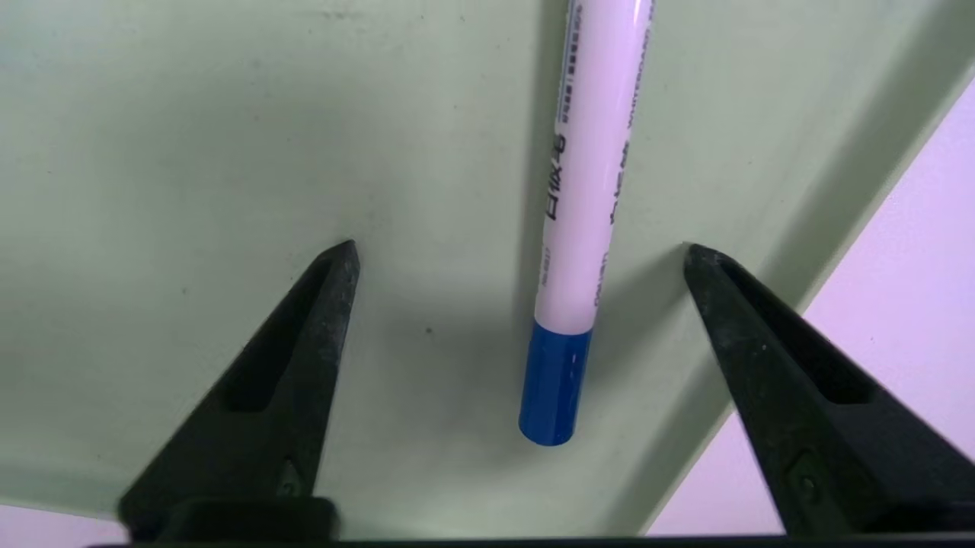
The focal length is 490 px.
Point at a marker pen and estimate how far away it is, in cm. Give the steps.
Pixel: (583, 190)
Edges: (546, 216), (612, 224)
Size in pixels = sqrt((612 - 546)**2 + (224 - 216)**2) = 66 px
Actual size ~ 1.5 cm
Depth = focal length * actual size / size in pixels = 490 * 1.5 / 66 = 11.1 cm
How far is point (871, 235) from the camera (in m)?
0.127
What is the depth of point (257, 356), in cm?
8.4
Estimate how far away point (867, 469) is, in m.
0.067
